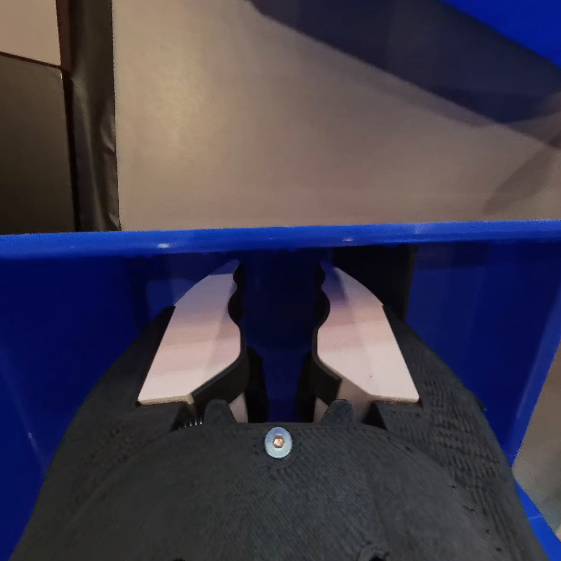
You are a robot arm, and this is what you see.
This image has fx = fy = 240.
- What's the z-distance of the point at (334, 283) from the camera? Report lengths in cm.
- About 10.5 cm.
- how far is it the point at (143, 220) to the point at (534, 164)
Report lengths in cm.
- About 27.4 cm.
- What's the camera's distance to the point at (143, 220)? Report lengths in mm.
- About 140 mm.
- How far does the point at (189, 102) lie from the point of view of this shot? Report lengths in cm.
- About 12.8 cm.
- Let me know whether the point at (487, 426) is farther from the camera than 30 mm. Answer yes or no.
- Yes.
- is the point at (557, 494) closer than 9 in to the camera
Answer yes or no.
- No.
